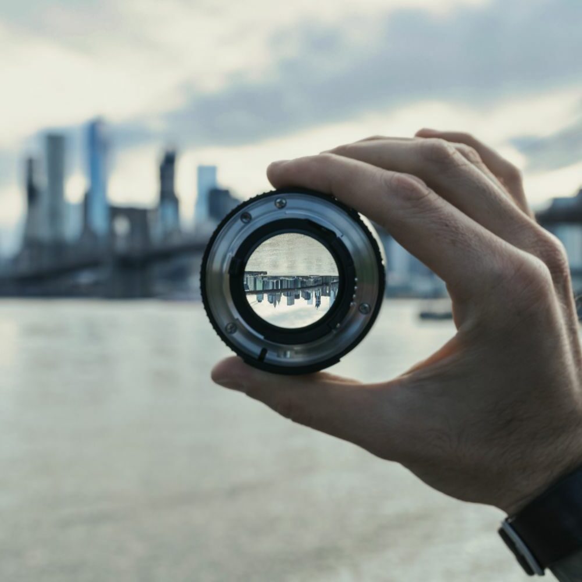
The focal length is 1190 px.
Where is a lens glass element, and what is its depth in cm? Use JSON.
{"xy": [291, 280], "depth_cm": 39.2}
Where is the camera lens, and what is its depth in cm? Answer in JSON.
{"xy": [293, 280], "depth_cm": 39.2}
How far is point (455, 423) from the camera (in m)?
0.391
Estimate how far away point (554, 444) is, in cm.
38.9
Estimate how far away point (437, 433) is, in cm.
39.1
